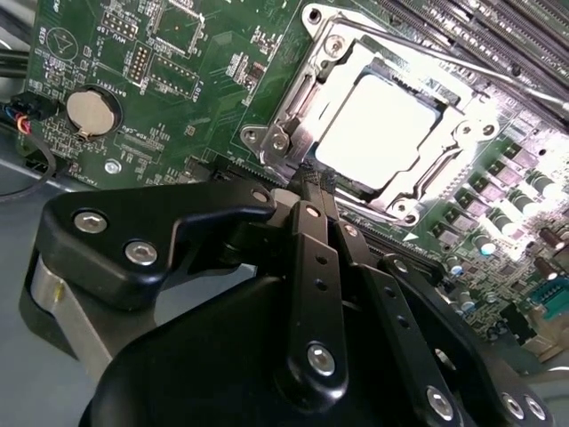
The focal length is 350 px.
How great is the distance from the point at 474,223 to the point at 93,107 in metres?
0.194

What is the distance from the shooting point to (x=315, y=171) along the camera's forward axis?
16.0 cm

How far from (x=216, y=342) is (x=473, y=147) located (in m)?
0.153

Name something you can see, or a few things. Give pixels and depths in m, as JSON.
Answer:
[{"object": "round silver coin battery", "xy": [87, 110], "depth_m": 0.151}, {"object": "green circuit board", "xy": [179, 99], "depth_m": 0.154}]

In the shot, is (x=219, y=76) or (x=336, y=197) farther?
(x=336, y=197)

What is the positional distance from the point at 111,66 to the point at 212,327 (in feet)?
0.424

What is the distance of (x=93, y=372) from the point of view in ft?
0.216

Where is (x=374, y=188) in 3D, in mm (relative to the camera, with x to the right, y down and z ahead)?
(44, -11, 169)

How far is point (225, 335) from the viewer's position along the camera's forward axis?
0.067 m

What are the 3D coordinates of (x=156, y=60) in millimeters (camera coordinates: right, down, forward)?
(-52, -63, 146)

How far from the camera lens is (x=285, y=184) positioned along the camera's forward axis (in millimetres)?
176

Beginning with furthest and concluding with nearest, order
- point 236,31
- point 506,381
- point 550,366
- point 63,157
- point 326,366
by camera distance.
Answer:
1. point 550,366
2. point 63,157
3. point 236,31
4. point 506,381
5. point 326,366

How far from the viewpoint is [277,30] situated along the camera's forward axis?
140mm

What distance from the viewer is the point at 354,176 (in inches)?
6.50

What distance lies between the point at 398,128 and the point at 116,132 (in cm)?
12.8

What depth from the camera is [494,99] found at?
153 millimetres

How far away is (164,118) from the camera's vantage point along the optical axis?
159mm

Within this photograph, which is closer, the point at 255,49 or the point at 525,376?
the point at 255,49
